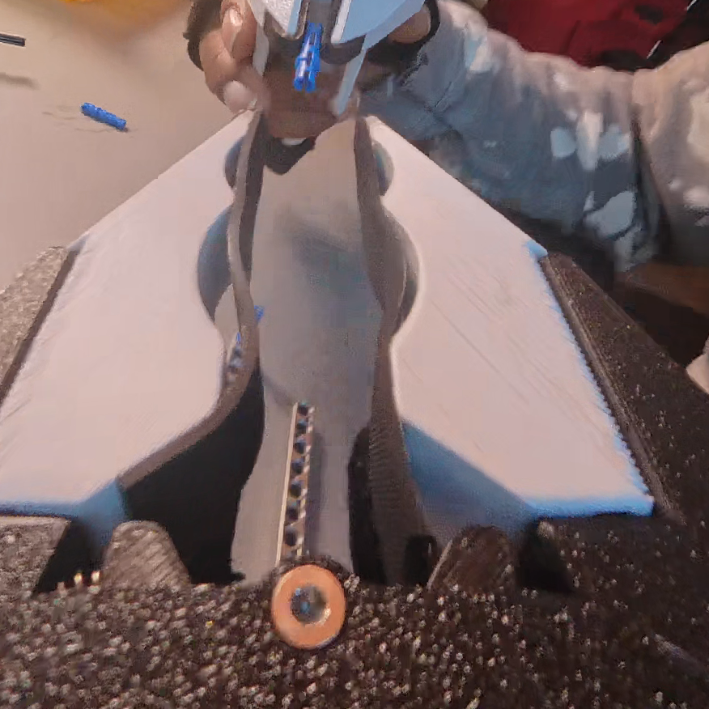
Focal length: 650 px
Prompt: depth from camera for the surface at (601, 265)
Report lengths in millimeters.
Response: Around 423 mm.

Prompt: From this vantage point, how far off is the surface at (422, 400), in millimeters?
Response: It's about 78 mm away.

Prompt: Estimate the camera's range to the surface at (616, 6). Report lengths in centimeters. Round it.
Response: I'd say 92 cm.

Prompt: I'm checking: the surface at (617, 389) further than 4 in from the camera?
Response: nope

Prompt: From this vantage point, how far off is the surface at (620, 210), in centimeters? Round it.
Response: Close to 40 cm.

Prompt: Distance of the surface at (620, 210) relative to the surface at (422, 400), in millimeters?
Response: 371 mm or so.

